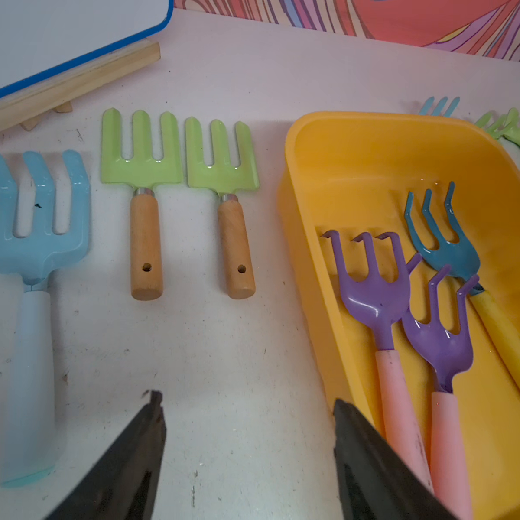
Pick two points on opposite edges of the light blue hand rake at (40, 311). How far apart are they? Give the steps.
Real size ≈ 20.1 cm
Endpoints: (35, 152), (47, 474)
Size in the image = √((47 - 35)² + (474 - 152)²) = 322 px
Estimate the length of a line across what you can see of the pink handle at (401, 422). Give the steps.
Real size ≈ 2.3 cm
Endpoints: (384, 427), (416, 418)
Size in the image = √((416 - 384)² + (427 - 418)²) = 33 px
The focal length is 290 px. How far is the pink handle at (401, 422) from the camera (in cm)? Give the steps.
Distance = focal length × real size / size in the image = 290 × 2.3 / 33 = 20.2 cm
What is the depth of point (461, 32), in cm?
51.9
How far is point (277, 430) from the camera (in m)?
0.209
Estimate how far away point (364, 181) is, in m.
0.319
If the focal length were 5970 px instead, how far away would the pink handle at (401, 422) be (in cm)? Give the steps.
Distance = focal length × real size / size in the image = 5970 × 2.3 / 33 = 416.1 cm
